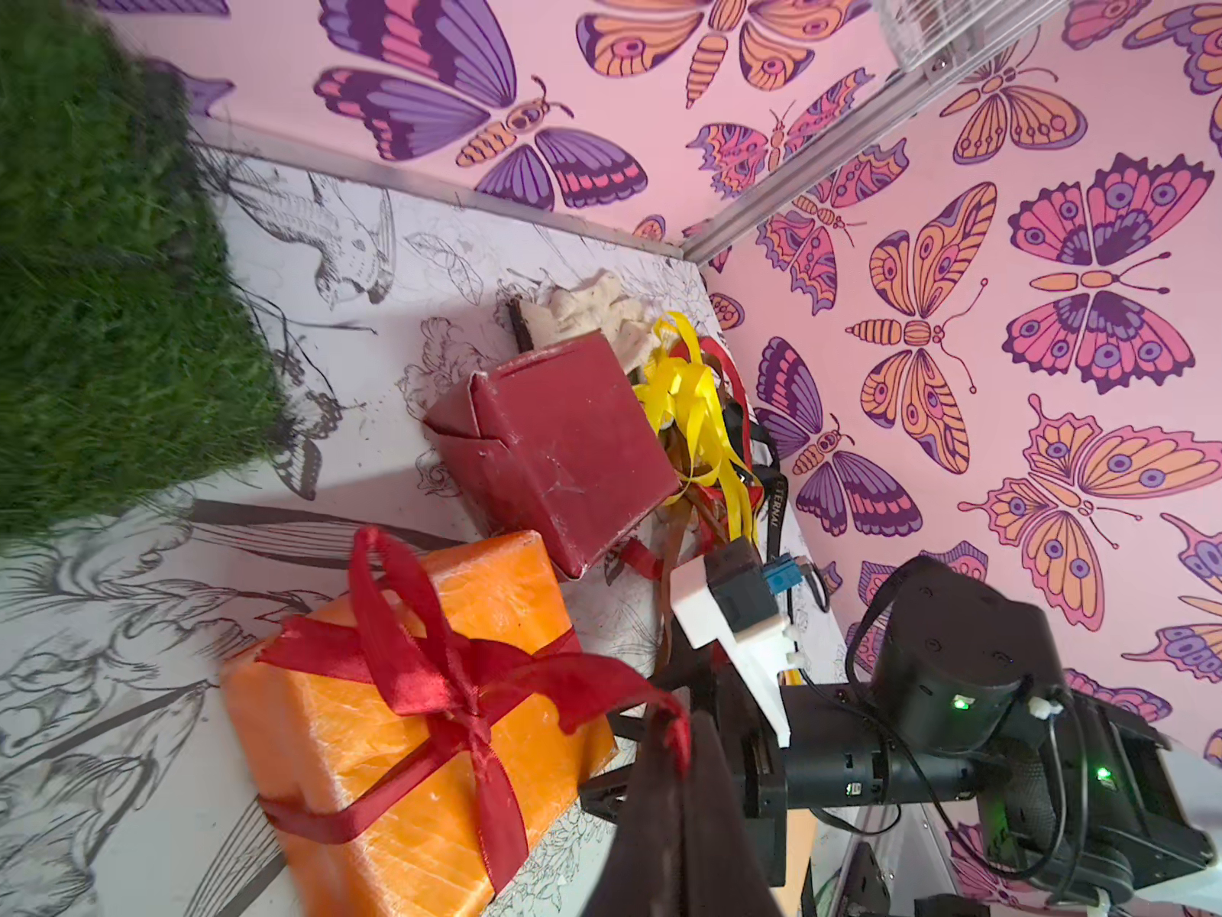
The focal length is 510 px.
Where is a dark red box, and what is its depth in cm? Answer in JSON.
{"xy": [552, 453], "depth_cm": 32.7}
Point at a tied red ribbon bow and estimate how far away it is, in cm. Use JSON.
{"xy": [441, 676], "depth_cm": 20.0}
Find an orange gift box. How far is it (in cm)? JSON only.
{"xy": [323, 737], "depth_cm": 18.9}
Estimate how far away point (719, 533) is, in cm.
52.7
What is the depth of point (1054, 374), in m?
0.600
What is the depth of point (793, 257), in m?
0.744
